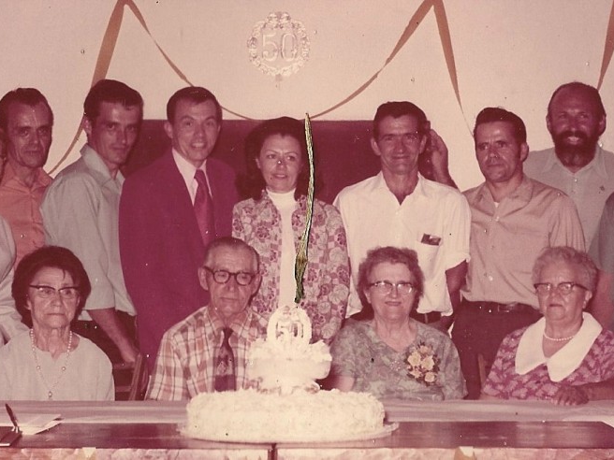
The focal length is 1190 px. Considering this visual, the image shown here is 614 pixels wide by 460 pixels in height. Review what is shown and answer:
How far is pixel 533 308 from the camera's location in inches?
229

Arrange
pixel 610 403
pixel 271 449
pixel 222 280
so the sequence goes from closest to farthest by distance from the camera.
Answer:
pixel 271 449, pixel 610 403, pixel 222 280

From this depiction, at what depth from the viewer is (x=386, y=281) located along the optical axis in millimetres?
5146

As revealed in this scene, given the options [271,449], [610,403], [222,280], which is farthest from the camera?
[222,280]

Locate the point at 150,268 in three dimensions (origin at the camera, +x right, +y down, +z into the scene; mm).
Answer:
(-783, 194, 5919)

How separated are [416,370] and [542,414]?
88cm

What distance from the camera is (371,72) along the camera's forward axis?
19.7 ft

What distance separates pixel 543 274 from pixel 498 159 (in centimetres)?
82

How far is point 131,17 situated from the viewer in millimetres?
6054

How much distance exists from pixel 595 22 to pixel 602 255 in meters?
1.18

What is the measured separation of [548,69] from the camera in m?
6.02

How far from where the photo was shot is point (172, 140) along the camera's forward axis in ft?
19.5

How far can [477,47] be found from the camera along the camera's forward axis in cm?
605

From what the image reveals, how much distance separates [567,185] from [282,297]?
60.7 inches

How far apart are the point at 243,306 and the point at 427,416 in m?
1.44

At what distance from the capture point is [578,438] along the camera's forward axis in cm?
337

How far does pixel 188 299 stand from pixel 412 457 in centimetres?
275

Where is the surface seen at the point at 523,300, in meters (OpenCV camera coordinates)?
(1.06, 0.35, 5.85)

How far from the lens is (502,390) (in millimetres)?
4989

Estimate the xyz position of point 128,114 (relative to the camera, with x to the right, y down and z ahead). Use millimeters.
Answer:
(-898, -582, 5972)

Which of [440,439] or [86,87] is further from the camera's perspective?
[86,87]

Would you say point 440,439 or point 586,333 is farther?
point 586,333

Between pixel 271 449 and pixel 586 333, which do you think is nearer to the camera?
pixel 271 449
